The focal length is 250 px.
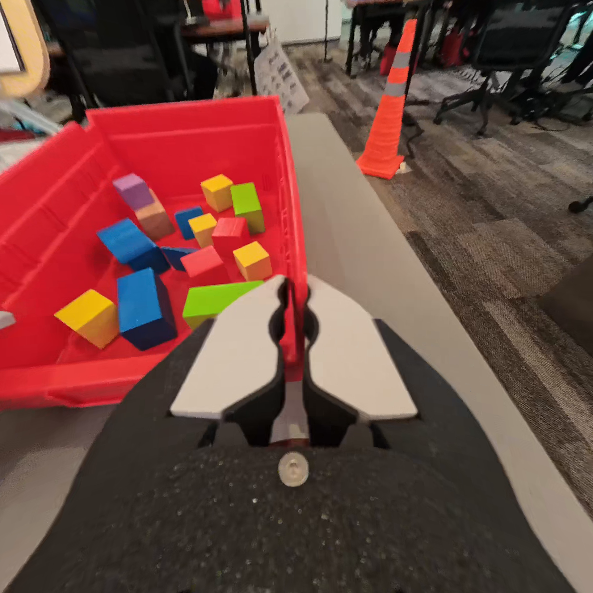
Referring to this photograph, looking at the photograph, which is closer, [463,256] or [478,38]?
[463,256]

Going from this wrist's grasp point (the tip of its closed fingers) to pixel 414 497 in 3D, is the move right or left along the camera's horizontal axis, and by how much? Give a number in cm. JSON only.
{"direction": "right", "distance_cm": 2.3}

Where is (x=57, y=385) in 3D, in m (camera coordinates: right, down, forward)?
(-0.128, 0.048, 0.133)

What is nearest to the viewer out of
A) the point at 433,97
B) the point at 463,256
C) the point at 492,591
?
the point at 492,591

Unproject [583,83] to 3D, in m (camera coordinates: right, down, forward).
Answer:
(2.651, -1.969, 2.297)

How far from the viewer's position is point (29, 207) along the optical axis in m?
0.194

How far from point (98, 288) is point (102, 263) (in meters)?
0.027

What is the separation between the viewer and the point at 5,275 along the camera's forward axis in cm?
17.1

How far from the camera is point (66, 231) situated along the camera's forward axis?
220 mm

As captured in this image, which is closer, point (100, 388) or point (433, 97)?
point (100, 388)

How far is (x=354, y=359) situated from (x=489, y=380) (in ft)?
0.511

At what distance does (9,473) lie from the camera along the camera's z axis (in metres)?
0.154

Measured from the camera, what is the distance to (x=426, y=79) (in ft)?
9.980

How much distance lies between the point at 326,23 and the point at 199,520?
6.039 m

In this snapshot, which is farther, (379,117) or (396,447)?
(379,117)

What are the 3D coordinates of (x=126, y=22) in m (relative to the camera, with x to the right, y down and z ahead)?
(-0.773, -1.248, 1.133)

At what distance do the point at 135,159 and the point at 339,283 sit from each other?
28.7 cm

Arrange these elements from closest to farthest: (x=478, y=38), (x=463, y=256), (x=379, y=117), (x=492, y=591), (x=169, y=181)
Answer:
(x=492, y=591) → (x=169, y=181) → (x=463, y=256) → (x=379, y=117) → (x=478, y=38)

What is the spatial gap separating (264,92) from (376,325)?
2.413 meters

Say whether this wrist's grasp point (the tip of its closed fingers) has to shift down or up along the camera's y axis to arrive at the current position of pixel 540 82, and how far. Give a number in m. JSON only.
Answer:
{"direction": "up", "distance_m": 1.866}

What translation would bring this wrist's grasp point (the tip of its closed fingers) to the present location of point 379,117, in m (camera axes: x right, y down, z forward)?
(0.513, -1.100, 1.400)

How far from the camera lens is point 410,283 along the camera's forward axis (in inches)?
9.15

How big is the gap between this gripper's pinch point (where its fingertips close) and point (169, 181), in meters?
0.280

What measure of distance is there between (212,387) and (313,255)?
0.690 feet

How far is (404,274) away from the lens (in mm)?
240

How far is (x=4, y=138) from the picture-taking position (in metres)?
1.739

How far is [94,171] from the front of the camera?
259 millimetres
